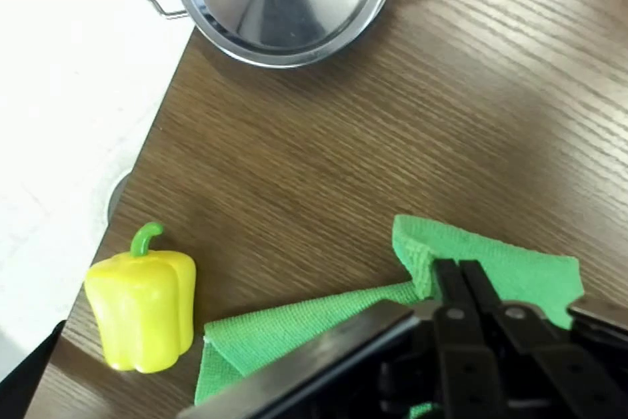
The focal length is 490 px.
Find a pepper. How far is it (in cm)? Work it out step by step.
Position in the image: (143, 312)
Opposite edges: (130, 245), (166, 369)
Size in pixels = sqrt((166 - 130)**2 + (369 - 245)**2) = 129 px
Physical size ~ 6.5 cm
Depth = focal length * physical size / size in pixels = 490 * 6.5 / 129 = 24.7 cm
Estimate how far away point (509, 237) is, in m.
0.25
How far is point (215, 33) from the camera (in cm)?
21.7
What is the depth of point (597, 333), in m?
0.12
